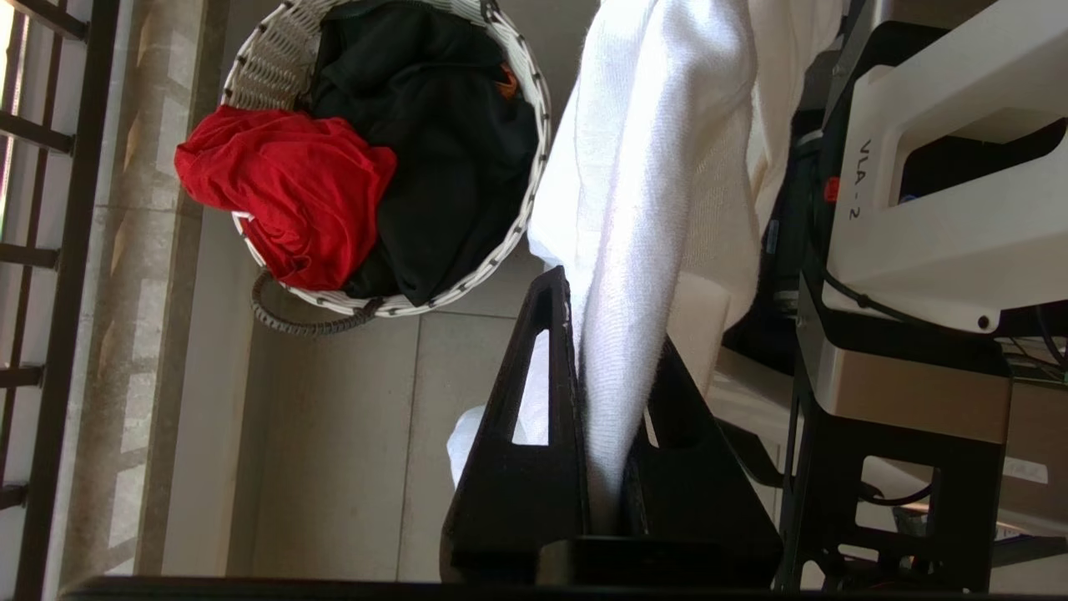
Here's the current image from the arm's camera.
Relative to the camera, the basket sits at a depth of 0.637 m.
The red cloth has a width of 0.226 m.
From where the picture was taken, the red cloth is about 0.567 m away.
